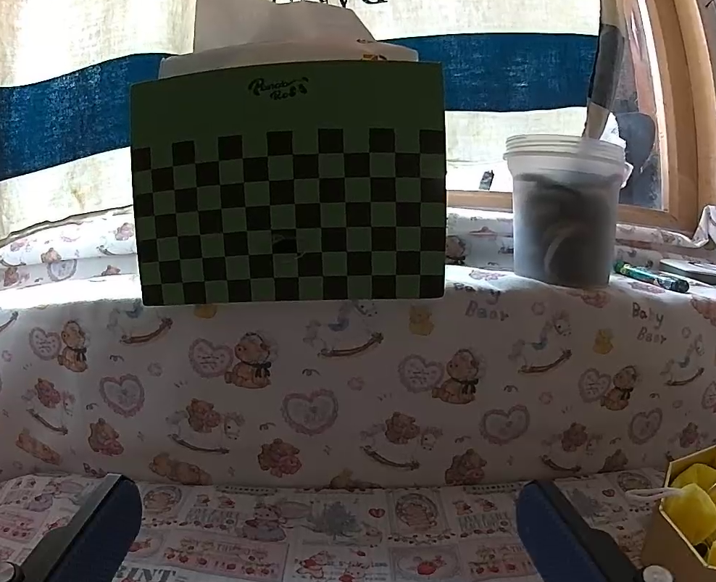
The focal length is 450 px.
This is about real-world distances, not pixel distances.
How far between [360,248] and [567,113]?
21.2cm

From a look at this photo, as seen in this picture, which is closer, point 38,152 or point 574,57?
point 38,152

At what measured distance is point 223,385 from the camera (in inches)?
10.53

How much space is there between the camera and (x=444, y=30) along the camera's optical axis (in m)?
0.292

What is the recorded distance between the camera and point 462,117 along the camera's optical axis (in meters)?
0.328

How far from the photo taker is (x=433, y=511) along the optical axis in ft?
0.854

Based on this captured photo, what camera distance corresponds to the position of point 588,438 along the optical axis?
0.286m

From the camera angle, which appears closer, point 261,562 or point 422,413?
point 261,562

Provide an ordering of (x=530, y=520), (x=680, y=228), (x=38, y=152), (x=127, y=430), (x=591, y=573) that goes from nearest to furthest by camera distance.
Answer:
(x=591, y=573), (x=530, y=520), (x=38, y=152), (x=127, y=430), (x=680, y=228)

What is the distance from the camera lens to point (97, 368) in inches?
10.35

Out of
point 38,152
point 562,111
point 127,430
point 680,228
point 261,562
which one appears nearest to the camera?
point 261,562

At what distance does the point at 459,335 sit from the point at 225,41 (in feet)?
0.798

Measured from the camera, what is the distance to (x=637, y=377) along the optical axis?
0.909 feet

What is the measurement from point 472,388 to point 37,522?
12.19 inches

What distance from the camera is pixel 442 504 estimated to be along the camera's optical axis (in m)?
0.266

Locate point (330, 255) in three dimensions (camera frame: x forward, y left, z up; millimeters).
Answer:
(235, 15, 19)

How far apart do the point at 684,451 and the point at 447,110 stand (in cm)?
34.8

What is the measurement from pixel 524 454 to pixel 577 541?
0.236 metres

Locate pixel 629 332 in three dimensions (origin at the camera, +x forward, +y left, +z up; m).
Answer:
(0.266, -0.188, -0.022)

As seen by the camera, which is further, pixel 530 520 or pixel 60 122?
pixel 60 122

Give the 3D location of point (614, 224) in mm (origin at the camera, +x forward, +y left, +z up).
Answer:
(284, -186, 53)

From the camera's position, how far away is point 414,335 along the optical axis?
0.266 m

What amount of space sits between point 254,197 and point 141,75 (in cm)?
12.4
